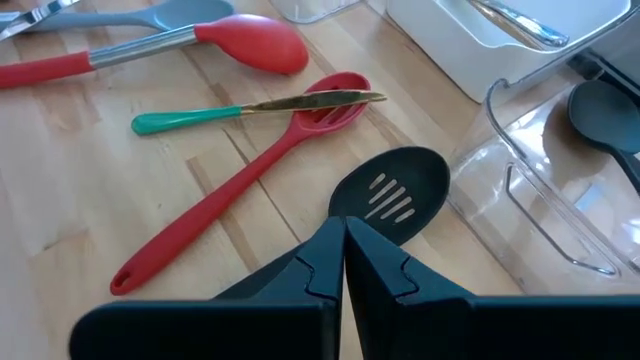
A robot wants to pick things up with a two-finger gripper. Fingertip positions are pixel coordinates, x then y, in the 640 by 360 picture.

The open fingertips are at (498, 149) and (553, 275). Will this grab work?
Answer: No

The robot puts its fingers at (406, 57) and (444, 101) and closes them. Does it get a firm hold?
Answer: No

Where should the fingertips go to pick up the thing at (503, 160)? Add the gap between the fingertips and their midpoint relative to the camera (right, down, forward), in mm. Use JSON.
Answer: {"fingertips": [[467, 97], [510, 204]], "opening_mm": 83, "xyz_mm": [113, -21, 217]}

